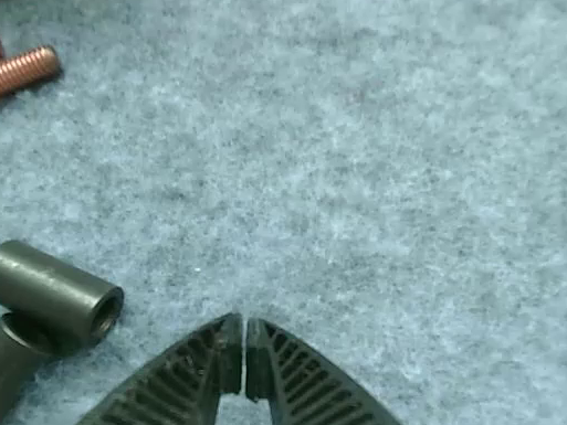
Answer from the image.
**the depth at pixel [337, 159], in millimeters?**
145 mm

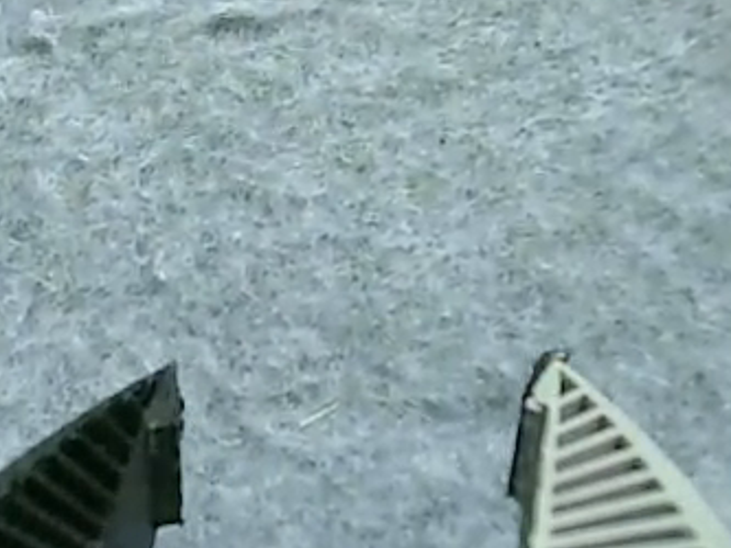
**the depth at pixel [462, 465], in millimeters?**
147 mm

